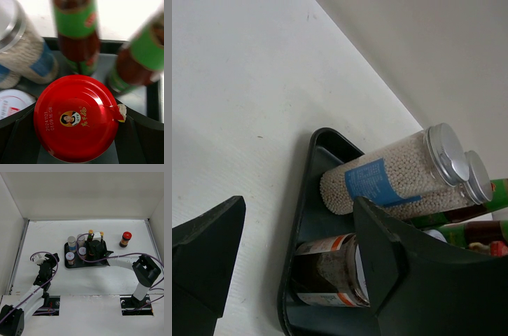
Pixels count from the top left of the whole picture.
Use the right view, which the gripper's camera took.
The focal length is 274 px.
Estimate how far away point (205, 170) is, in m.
0.238
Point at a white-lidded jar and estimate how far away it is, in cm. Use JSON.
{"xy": [329, 269], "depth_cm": 22.6}
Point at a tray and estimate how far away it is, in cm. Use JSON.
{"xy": [322, 143], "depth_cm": 35.5}
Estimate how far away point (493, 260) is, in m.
0.040
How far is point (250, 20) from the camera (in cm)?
34.1
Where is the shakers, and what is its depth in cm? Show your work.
Pixel: (389, 178)
Endpoints: (325, 204), (462, 148)
Apparent size = sqrt((462 - 325)**2 + (204 - 148)**2) = 148 px
True size ~ 15.4 cm
Distance = focal length * true size / apparent size = 274 * 15.4 / 148 = 28.5 cm
